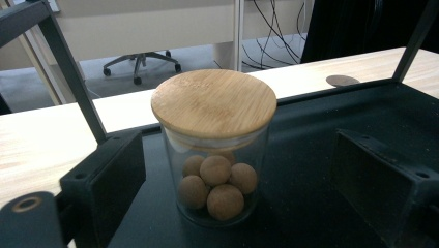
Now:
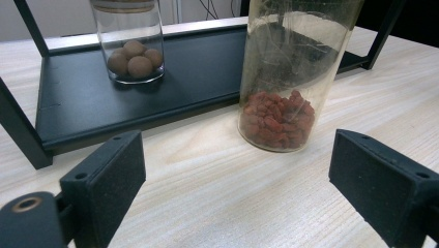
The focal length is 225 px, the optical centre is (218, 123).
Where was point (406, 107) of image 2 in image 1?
out of view
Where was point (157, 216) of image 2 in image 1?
out of view
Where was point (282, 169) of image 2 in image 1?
out of view
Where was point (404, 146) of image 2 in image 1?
out of view
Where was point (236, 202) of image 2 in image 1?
out of view
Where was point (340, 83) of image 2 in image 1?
out of view
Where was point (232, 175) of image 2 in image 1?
out of view
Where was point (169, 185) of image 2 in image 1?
out of view
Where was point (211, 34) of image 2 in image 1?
[308, 102]
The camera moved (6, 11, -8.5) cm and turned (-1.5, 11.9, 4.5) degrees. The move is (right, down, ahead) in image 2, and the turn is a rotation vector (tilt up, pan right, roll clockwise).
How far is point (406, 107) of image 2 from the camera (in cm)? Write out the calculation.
Match in image 1: out of view, so can't triangulate
Depth by eye ≈ 23.9 cm
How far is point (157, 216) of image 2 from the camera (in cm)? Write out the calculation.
Match in image 1: out of view, so can't triangulate
Depth by eye ≈ 13.3 cm
